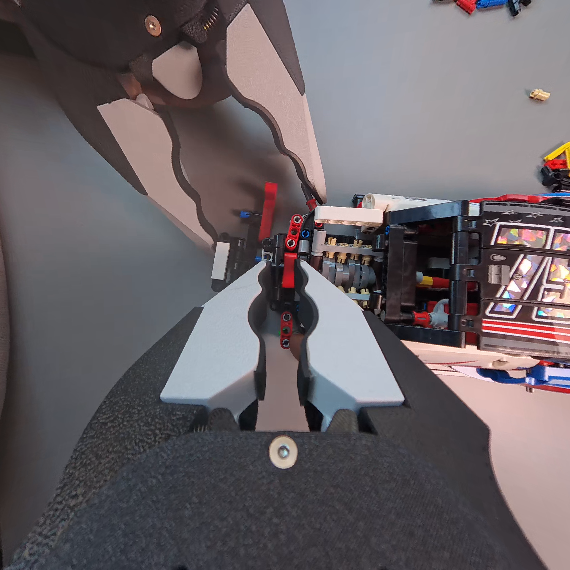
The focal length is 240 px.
The spot at <500, 259> or the spot at <277, 202>, which one's closer? Reply in plain English.

In this photo, of the spot at <277, 202> and the spot at <500, 259>, the one closer to the camera is the spot at <500, 259>.

Please compute the straight-line distance between the spot at <120, 11> and the spot at <514, 386>. Reply in plain English.

The 3D distance between the spot at <120, 11> and the spot at <514, 386> comes to 0.308 metres.

Compute the depth of the spot at <83, 372> in camera coordinates. Reply in plain English.

From where the picture was taken, the spot at <83, 372> is about 0.172 metres away.

Can you tell if the spot at <567, 92> is closer to the camera than the spot at <158, 408>?

no

is the spot at <120, 11> behind the spot at <514, 386> depth-wise

no

How much distance lies between the spot at <83, 372> and the spot at <500, 259>, point to point? Reply in plain English.

Straight-line distance, the spot at <83, 372> to the spot at <500, 259>: 0.264 metres.

What distance separates the spot at <567, 92> from the spot at <277, 202>? Reply in plain English.

The distance separating the spot at <567, 92> and the spot at <277, 202> is roughly 0.255 metres.

